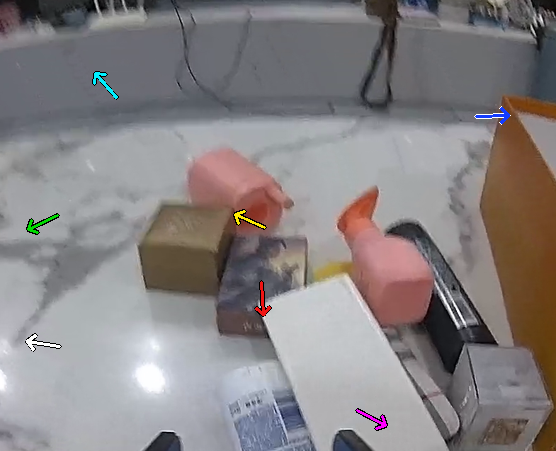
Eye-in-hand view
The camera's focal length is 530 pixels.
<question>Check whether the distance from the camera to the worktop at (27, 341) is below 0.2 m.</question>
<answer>Nope</answer>
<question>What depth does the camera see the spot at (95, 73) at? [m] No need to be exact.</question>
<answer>1.71 m</answer>
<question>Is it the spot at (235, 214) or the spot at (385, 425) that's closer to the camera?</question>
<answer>The spot at (385, 425)</answer>
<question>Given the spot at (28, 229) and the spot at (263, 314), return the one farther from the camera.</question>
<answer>The spot at (28, 229)</answer>
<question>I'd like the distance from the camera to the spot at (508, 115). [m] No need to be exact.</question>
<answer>0.42 m</answer>
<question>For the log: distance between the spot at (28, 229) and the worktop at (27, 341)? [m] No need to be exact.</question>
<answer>0.15 m</answer>
